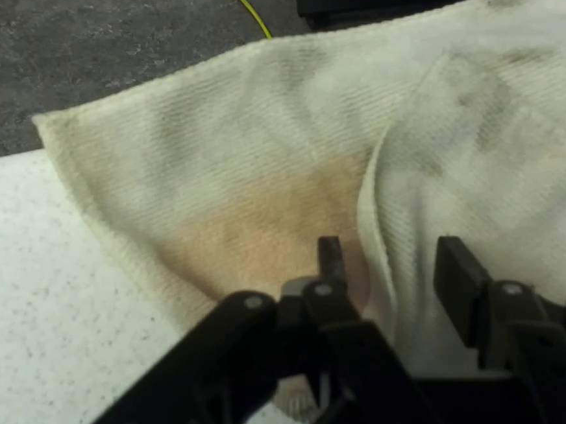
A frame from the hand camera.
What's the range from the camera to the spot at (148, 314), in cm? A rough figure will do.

around 19 cm

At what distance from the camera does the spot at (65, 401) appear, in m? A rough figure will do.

around 0.19 m

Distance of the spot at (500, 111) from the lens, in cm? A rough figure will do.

around 17 cm

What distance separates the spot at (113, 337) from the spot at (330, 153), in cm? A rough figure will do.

around 11 cm

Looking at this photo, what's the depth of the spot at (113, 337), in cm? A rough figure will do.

around 19 cm

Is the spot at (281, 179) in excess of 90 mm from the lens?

yes

